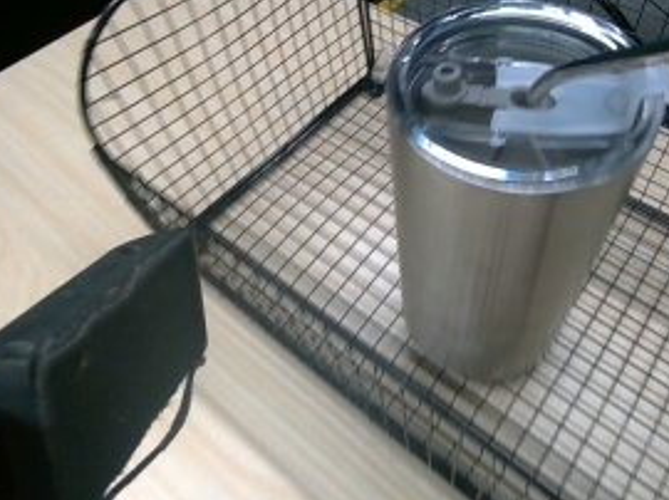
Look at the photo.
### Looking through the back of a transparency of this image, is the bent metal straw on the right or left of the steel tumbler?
left

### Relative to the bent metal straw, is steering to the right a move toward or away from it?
toward

